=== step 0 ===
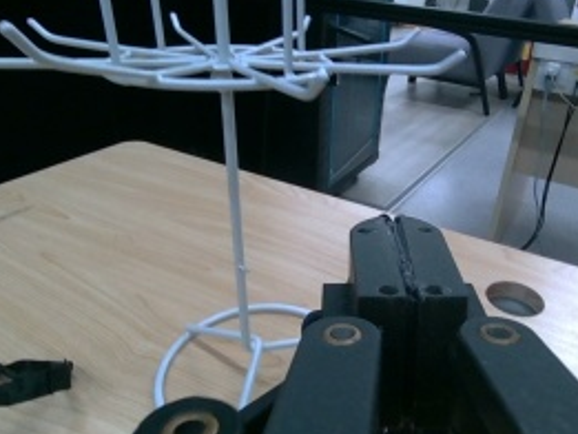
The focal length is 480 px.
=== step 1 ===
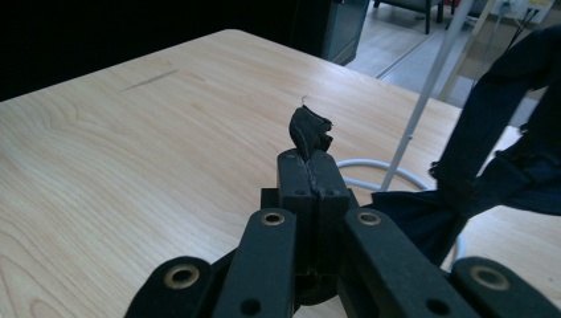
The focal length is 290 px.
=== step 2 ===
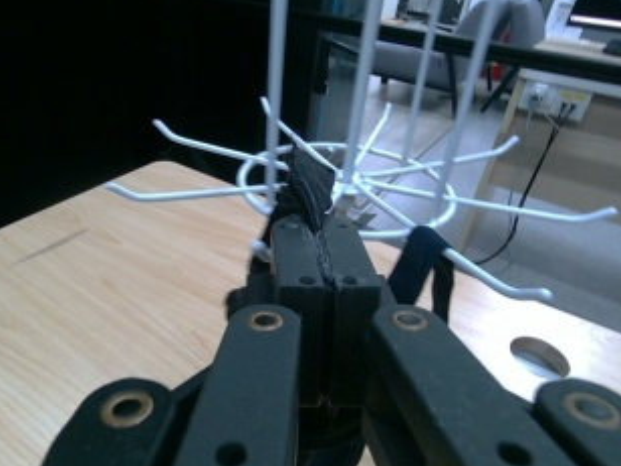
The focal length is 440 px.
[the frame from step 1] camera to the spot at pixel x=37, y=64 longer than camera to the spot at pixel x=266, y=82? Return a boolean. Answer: True
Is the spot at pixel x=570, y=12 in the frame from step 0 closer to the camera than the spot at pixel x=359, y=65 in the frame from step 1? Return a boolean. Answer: False
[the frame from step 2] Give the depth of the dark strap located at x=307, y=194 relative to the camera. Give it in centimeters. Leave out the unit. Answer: 13
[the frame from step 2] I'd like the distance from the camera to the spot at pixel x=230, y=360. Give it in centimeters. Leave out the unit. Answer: 6
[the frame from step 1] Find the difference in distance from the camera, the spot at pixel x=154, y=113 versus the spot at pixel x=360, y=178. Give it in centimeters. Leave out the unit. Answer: 5
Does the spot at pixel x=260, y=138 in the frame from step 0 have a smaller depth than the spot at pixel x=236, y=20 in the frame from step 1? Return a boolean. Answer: False
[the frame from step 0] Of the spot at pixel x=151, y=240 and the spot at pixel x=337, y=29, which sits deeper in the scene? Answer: spot at pixel x=337, y=29
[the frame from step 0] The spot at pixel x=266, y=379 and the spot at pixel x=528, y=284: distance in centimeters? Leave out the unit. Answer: 25
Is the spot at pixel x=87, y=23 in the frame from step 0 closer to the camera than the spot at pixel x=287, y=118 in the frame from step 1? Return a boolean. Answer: False
